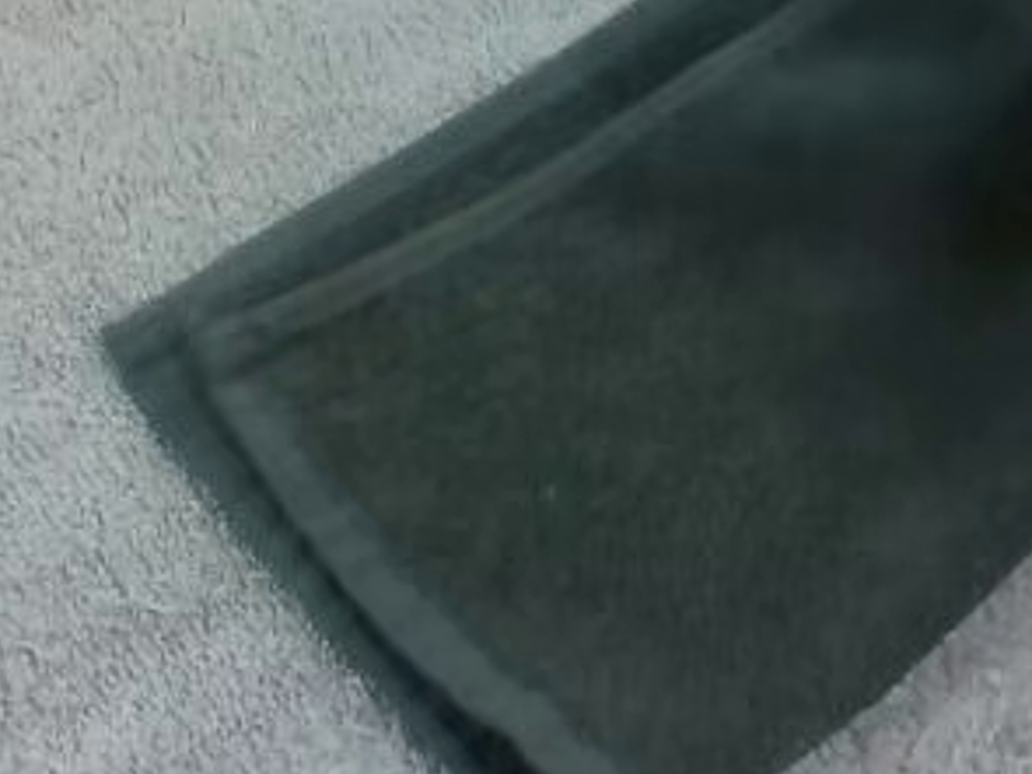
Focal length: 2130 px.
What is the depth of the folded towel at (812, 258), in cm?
46.7
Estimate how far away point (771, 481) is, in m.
0.44
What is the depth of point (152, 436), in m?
0.39
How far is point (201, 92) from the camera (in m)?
0.43
